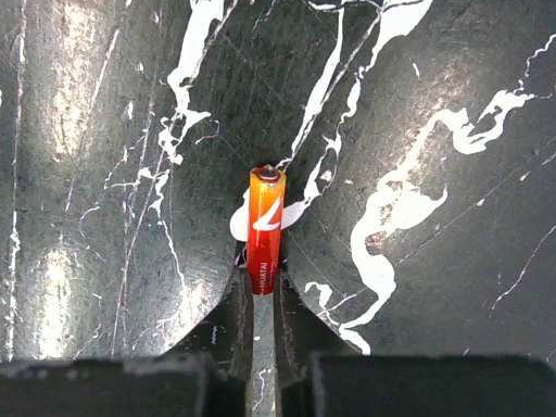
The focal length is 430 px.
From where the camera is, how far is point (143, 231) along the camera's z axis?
14.0cm

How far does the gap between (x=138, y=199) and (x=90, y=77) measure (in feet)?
0.125

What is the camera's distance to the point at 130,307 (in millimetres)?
157

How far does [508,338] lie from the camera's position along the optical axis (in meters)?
0.169

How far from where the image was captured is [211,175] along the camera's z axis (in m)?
0.131

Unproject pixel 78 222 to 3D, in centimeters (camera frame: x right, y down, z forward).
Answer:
(-6.5, 0.4, 13.8)

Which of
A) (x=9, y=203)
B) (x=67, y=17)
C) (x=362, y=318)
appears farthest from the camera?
(x=362, y=318)

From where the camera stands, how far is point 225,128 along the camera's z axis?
12.3 centimetres

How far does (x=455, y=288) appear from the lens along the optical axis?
155 millimetres

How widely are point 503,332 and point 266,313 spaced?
4.58 inches

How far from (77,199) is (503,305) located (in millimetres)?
157

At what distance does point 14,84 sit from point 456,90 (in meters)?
0.121

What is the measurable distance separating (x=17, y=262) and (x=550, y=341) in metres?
0.206

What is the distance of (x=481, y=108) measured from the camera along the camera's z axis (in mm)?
122

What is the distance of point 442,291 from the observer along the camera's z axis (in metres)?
0.156

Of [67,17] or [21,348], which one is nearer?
[67,17]

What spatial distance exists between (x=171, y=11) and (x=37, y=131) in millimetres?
53

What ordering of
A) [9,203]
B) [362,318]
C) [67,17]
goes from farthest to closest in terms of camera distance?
[362,318]
[9,203]
[67,17]

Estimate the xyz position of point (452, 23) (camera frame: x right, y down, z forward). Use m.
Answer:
(0.045, -0.047, 0.110)

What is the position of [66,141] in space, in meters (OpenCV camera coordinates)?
(-0.062, -0.019, 0.124)

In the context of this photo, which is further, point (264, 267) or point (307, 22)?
point (264, 267)

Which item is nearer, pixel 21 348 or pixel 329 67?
pixel 329 67

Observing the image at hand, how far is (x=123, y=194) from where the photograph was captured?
133 mm
